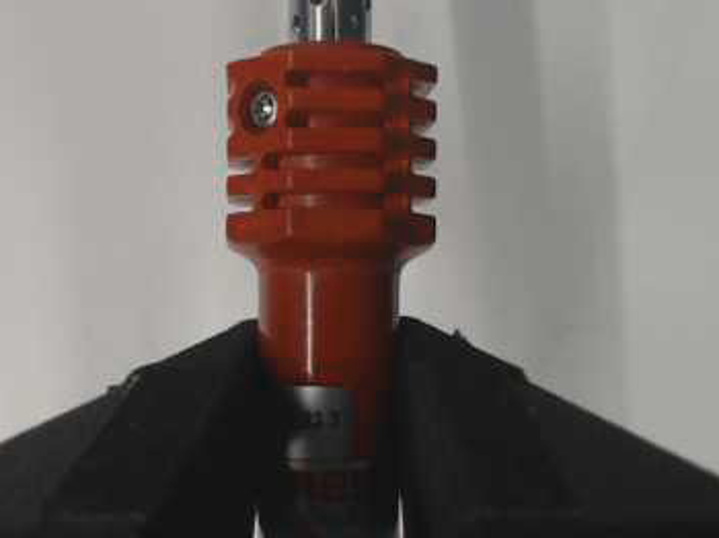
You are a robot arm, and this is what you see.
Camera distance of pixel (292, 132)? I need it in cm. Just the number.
14.4
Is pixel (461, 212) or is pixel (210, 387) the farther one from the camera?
pixel (461, 212)
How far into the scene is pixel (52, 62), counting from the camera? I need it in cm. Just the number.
19.7
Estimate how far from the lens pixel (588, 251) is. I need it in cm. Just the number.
21.4
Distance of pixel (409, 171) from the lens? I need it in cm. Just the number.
15.2
